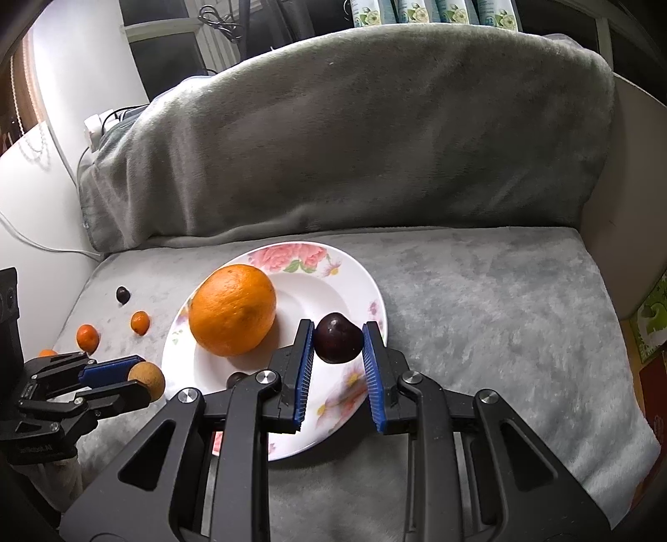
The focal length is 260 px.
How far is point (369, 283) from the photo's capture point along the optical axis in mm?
172

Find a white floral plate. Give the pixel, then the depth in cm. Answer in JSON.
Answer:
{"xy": [367, 287], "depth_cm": 17.2}

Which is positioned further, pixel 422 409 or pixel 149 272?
pixel 149 272

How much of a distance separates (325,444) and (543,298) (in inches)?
7.41

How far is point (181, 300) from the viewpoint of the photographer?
0.828ft

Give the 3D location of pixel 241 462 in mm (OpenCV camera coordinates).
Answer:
(-22, 47, 44)

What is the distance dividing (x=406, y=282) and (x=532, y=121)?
0.180 m

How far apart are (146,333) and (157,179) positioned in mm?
195

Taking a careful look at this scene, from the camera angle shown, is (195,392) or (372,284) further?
(372,284)

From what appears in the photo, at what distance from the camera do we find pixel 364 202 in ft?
0.811

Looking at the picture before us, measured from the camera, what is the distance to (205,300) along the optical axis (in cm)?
15.0

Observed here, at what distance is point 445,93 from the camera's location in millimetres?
152

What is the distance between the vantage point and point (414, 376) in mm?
78

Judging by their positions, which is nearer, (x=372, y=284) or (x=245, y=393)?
(x=245, y=393)

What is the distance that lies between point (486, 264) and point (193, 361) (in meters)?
0.255

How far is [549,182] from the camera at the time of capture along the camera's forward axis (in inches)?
6.65

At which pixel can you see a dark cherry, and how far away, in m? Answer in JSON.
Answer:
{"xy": [337, 337], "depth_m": 0.111}

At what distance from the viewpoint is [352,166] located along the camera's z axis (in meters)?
0.223

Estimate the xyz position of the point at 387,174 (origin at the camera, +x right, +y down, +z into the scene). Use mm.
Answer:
(47, -80, 219)
